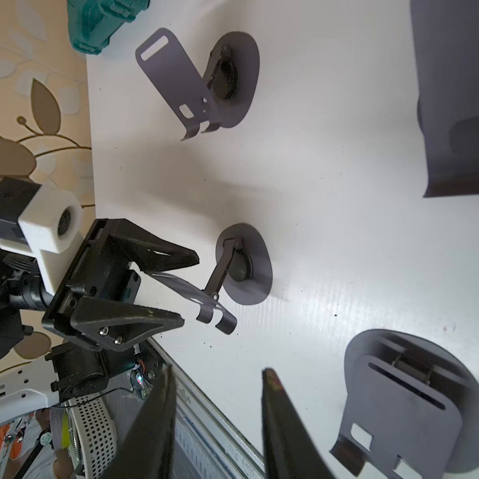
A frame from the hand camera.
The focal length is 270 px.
Query: How far to the side of the end effector does the phone stand located at (x=244, y=269) lie? [cm] Tell me briefly.
Result: Should be 3 cm to the right.
Query: Given the gripper's current pointing direction, how far ahead of the fingertips is the phone stand located at (x=244, y=269)? [cm] Tell me briefly.
Result: Still 17 cm.
